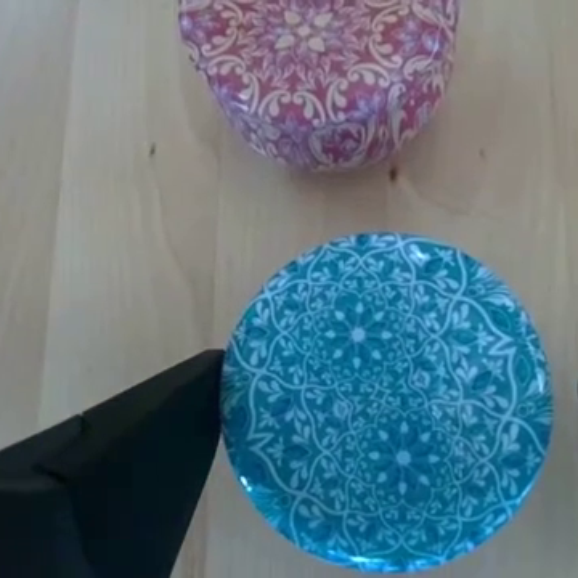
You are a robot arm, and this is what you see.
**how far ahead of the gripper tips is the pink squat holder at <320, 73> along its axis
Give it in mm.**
19 mm.

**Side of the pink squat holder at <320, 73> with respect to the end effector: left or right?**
Confirmed: left.

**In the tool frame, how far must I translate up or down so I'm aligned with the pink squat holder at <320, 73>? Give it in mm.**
The up/down move of the end effector in its own frame that lines it up with the pink squat holder at <320, 73> is 59 mm up.

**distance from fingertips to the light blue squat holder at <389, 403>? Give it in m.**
Around 0.016 m to the light blue squat holder at <389, 403>.

